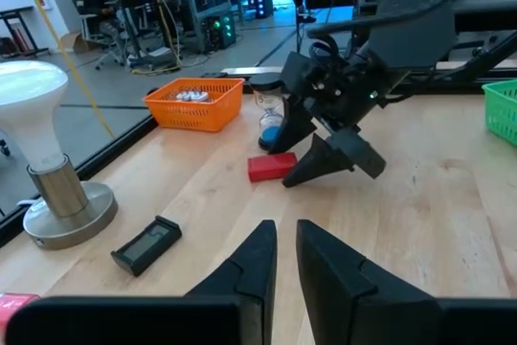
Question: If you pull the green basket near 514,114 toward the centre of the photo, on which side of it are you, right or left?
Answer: left

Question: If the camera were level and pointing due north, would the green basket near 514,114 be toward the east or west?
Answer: east

